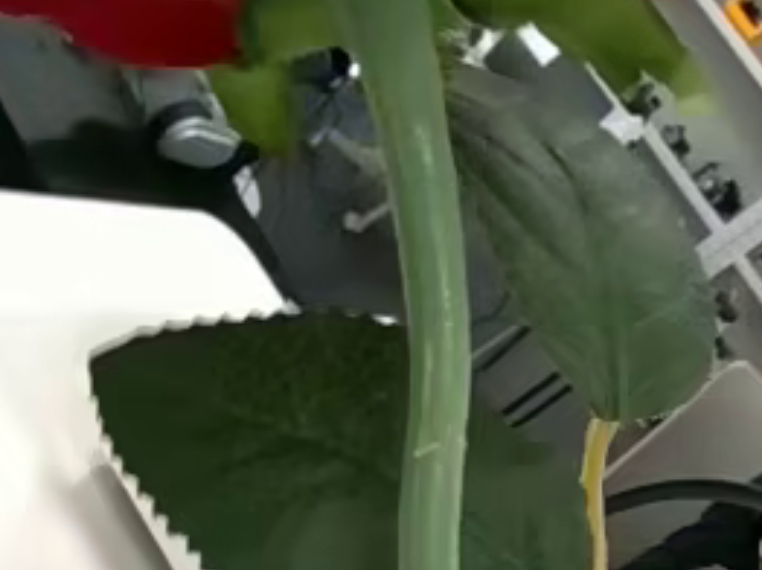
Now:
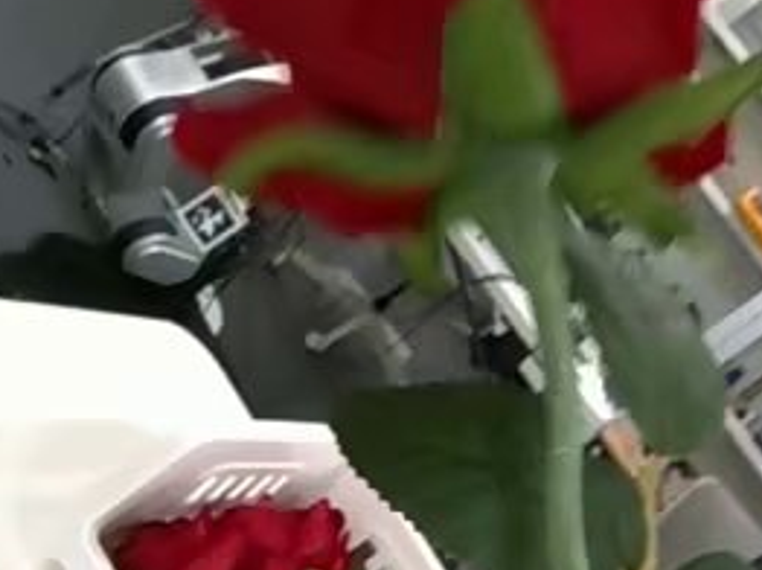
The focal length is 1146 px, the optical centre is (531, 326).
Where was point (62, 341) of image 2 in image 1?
[99, 236]
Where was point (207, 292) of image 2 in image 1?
[245, 174]
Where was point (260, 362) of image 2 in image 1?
[298, 243]
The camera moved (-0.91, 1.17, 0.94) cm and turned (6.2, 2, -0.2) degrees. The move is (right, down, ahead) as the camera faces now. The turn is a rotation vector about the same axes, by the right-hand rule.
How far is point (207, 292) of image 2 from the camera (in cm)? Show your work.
Same point in image 1: (245, 174)
Lens distortion: small
Corrected for the turn = (245, 174) rotated by (-6.2, -2, 0.2) degrees = (205, 297)
Shift in y = 297 - 292 = 5 px, too small to triangulate
Estimated depth ≈ 266.1 cm
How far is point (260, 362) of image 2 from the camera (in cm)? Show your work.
Same point in image 1: (298, 243)
Lens distortion: small
Corrected for the turn = (298, 243) rotated by (-6.2, -2, 0.2) degrees = (257, 366)
Shift in y = 366 - 362 = 4 px, too small to triangulate
Estimated depth ≈ 322.3 cm
